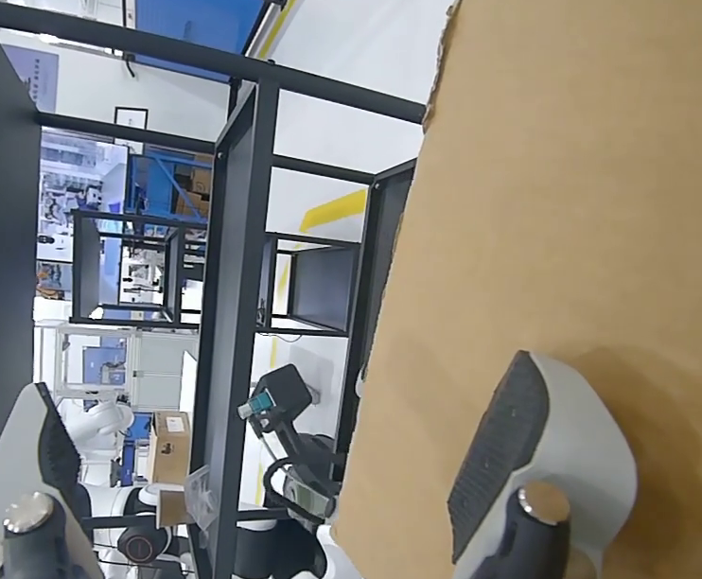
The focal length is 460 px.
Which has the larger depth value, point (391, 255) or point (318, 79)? point (391, 255)
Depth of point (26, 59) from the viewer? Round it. roughly 3.16 m
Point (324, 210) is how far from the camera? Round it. roughly 2.39 m
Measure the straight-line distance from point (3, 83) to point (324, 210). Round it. roughly 1.87 m
